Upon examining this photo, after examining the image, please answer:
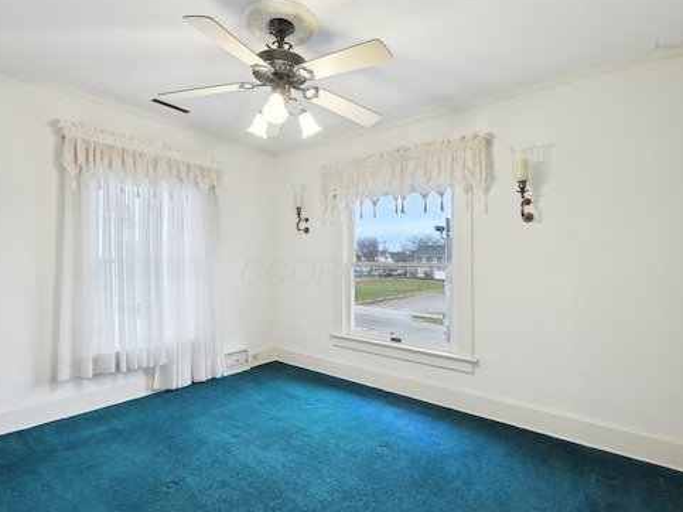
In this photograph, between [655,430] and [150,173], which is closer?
[655,430]

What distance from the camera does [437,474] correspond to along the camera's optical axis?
2065 mm

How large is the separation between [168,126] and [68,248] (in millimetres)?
1367

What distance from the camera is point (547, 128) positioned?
2.66m

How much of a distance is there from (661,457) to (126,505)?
2904mm

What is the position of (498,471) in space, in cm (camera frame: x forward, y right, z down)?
(210, 87, 121)

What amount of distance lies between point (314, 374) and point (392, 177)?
2080 mm

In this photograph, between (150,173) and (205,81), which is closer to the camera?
(205,81)

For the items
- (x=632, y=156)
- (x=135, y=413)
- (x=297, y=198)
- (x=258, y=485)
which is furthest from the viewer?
(x=297, y=198)

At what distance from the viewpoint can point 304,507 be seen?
69.6 inches

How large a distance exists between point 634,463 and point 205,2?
3394 millimetres

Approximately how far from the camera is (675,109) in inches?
88.5

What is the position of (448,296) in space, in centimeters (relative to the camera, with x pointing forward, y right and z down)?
(315, 88, 34)

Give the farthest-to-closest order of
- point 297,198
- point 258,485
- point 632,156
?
point 297,198 → point 632,156 → point 258,485

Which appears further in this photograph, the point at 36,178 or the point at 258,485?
the point at 36,178

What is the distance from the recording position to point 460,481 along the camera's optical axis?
2.00 metres

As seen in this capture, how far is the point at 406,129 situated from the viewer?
132 inches

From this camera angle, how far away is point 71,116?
9.16 feet

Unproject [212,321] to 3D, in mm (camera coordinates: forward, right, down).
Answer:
(3528, -1221, 628)

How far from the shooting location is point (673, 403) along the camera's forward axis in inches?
86.7

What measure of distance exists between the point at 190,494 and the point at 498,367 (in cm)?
220

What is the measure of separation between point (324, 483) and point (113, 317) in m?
2.06

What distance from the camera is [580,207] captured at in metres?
2.52
